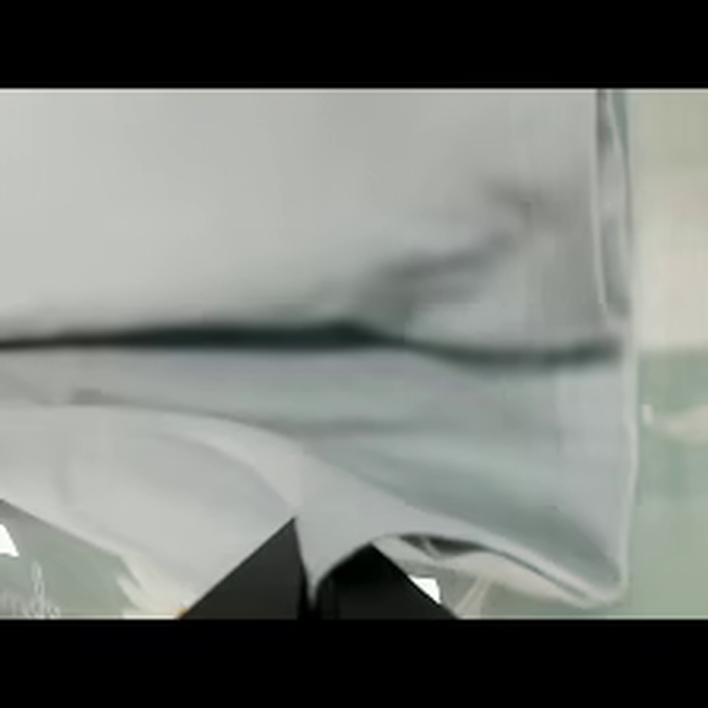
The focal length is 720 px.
Along the viewing direction, how far away is the spot at (368,551)? [centimeters]
Answer: 16.6 centimetres.
I want to know how far the spot at (440,589) is from the camera. [centimeters]
Answer: 27.4 centimetres.
How far apart, point to point, are the spot at (368,551) and the spot at (286,554)? [centimeters]
Answer: 1.9 centimetres.
Please tell me whether the spot at (706,336) or the spot at (286,554) is farther from the camera.
Answer: The spot at (706,336).
Checking: how far is the spot at (349,579) from my camera right now? [centimeters]
Answer: 14.9 centimetres.
i need the depth for the spot at (263,570)
[centimeters]
Answer: 15.3 centimetres.
the depth at the spot at (238,598)? [centimeters]
Answer: 13.8 centimetres.
How far is it from the spot at (263,570) over to the spot at (440,589)? [centimeters]
Answer: 14.0 centimetres.
